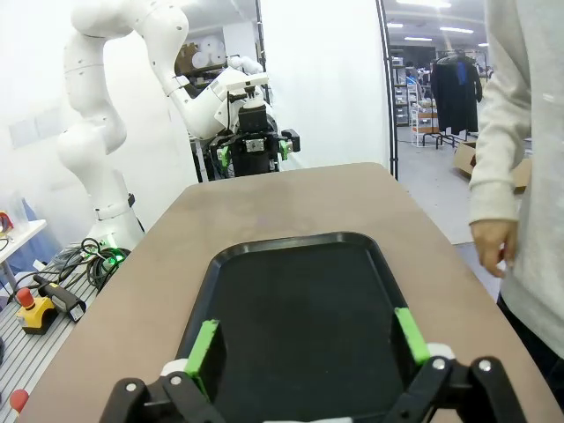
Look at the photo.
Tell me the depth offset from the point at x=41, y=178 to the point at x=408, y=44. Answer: It's 215 cm farther away.
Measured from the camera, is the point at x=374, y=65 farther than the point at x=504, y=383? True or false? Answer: true
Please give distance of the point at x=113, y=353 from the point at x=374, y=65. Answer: The distance is about 223 cm.
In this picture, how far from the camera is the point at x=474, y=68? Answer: 316 cm.
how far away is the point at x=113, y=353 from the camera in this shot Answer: That's 34 cm.
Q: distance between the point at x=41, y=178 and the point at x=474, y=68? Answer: Somewhere around 463 cm.
